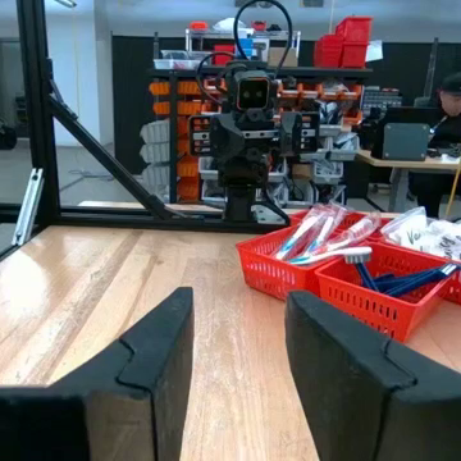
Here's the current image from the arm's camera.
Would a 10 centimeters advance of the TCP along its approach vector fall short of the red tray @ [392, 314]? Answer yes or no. Yes.
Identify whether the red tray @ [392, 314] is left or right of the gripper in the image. Right, I think.
